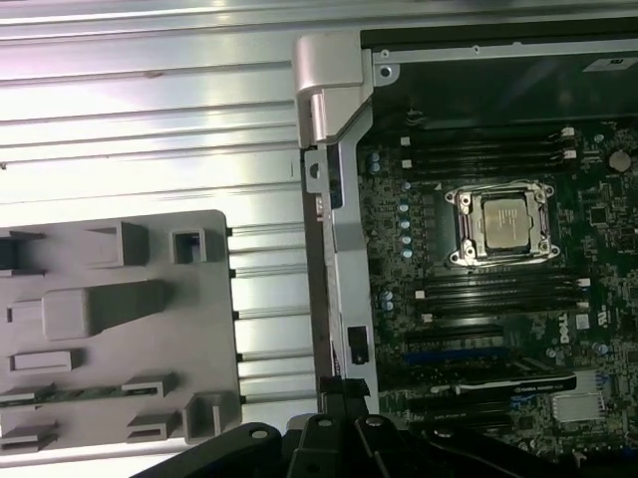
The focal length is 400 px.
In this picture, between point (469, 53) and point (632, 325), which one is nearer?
point (469, 53)

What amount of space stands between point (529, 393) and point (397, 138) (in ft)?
0.770

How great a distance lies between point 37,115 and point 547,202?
49.0cm

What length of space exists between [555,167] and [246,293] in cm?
31.0

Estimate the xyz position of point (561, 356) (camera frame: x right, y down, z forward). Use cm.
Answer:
(22.4, 10.2, 35.8)

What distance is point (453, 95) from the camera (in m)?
0.280

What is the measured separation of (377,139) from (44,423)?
0.400 m

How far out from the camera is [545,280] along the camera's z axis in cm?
35.7

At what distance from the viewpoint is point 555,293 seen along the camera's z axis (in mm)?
357

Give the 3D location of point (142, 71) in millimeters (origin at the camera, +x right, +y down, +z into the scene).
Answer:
(-170, -169, 379)

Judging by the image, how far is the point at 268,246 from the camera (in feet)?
1.231

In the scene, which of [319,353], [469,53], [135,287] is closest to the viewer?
[469,53]

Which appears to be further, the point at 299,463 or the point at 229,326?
the point at 229,326

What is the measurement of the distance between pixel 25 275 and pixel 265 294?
8.21 inches

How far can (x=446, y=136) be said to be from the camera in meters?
0.362

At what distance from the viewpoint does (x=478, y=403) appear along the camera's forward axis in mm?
354

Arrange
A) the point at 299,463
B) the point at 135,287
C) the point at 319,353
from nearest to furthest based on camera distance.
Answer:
the point at 299,463
the point at 135,287
the point at 319,353

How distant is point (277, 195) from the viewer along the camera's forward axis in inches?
14.84

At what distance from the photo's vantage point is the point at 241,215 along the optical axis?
0.376m

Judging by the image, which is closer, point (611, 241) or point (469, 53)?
point (469, 53)

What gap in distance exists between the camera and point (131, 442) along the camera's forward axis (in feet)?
1.108

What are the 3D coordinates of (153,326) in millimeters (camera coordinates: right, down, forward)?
(-152, 75, 364)

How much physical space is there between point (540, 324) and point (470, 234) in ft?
0.348
